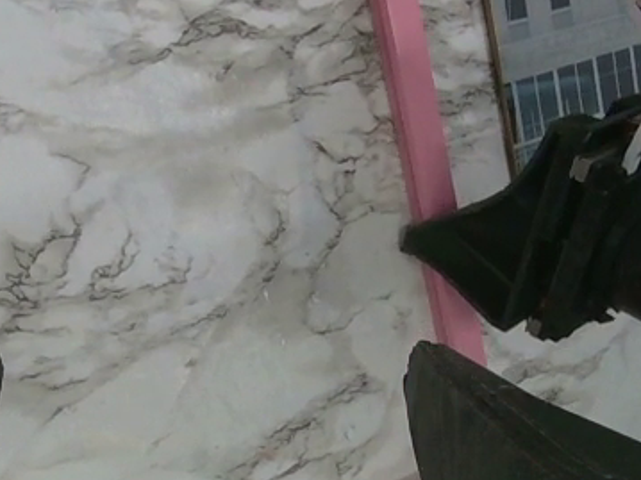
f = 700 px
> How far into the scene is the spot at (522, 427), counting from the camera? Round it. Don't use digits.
ten centimetres
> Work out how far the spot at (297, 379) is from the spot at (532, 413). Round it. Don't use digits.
twenty-seven centimetres
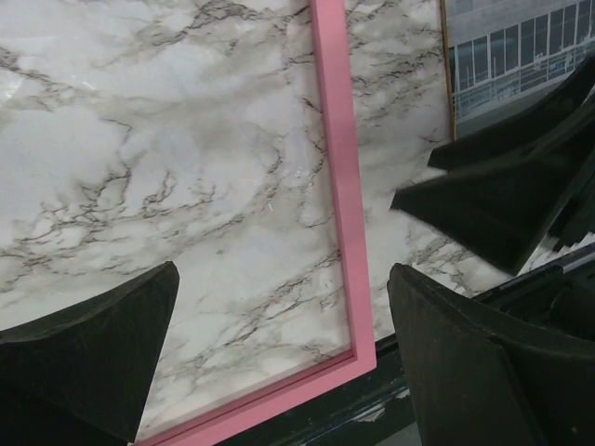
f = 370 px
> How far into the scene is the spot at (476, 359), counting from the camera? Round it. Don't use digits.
eight centimetres
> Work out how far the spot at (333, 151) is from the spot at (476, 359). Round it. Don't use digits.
twenty-one centimetres
